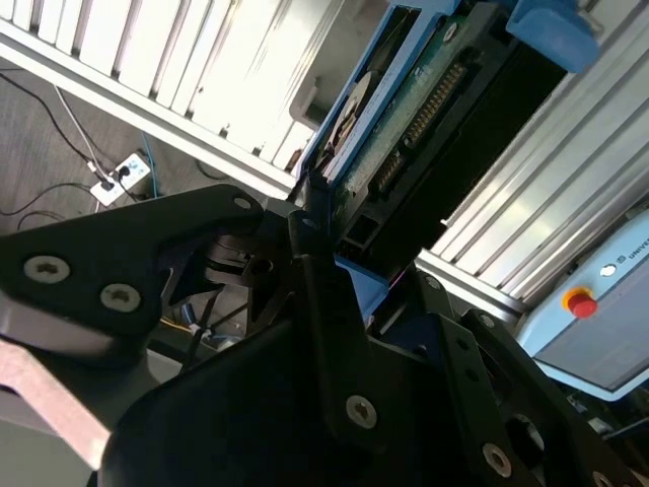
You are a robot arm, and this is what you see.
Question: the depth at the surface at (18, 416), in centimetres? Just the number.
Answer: 6.9

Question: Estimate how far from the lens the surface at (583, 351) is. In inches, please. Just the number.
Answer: 21.5

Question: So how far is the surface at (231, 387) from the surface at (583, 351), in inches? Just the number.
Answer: 24.4

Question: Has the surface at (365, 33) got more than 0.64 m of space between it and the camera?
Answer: no

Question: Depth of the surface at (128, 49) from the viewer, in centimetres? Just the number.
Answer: 39.2

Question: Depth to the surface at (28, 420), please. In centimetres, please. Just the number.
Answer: 6.9

